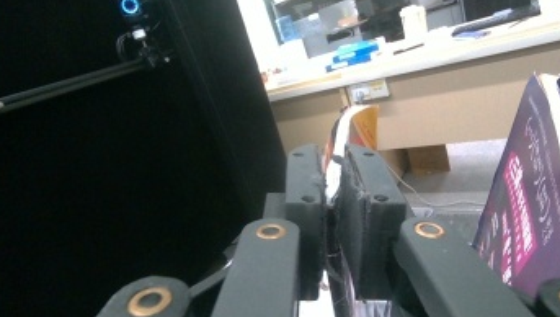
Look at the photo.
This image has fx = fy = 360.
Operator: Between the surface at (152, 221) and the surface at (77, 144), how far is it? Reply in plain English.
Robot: Going straight from the surface at (77, 144) to the surface at (152, 221) covers 0.40 m.
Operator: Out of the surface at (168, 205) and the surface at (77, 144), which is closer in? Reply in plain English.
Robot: Weighing the surface at (168, 205) against the surface at (77, 144) for camera distance, the nearer is the surface at (77, 144).
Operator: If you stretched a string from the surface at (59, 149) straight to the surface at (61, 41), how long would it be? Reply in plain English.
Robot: As the crow flies, the surface at (59, 149) to the surface at (61, 41) is 0.35 m.
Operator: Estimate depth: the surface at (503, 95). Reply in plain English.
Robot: Seen from the camera, the surface at (503, 95) lies at a depth of 1.27 m.
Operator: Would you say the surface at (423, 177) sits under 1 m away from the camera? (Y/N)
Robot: N
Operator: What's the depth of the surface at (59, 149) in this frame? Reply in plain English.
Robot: The picture puts the surface at (59, 149) at a depth of 1.17 m.
